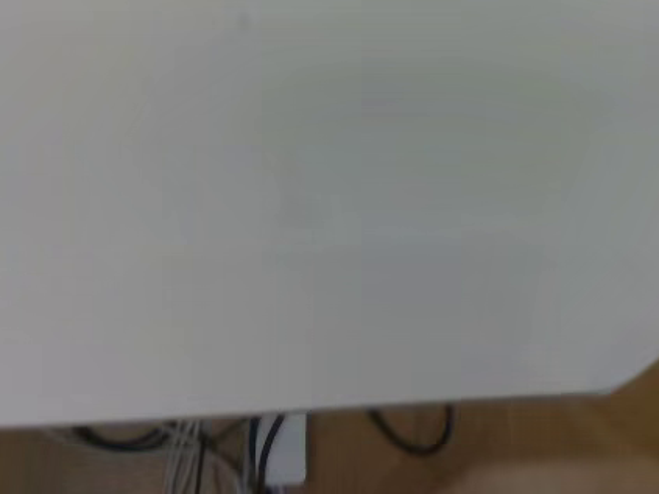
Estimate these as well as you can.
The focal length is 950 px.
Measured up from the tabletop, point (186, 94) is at 0.0 centimetres.
